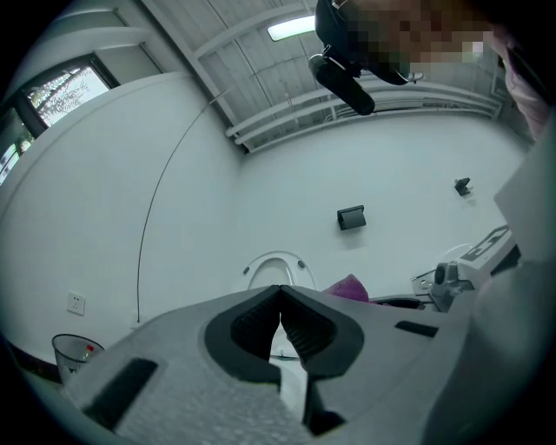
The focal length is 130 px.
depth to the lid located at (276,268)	57.9 centimetres
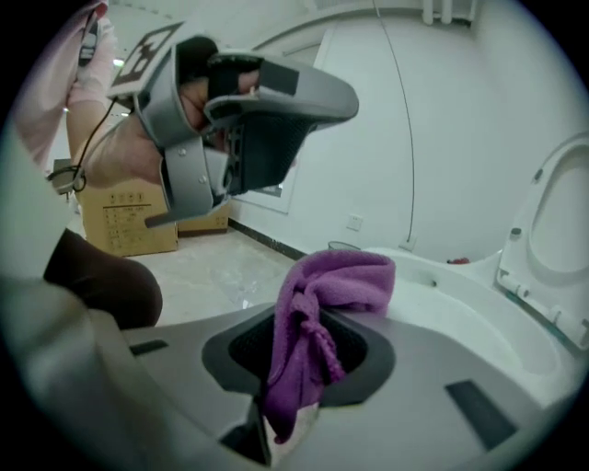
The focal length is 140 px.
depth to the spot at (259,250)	107.8 centimetres
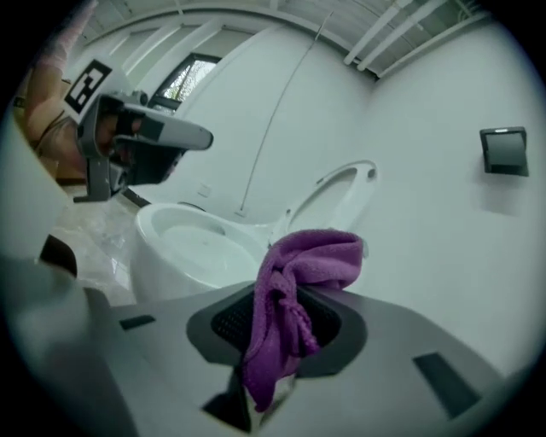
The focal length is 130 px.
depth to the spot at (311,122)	96.2 centimetres
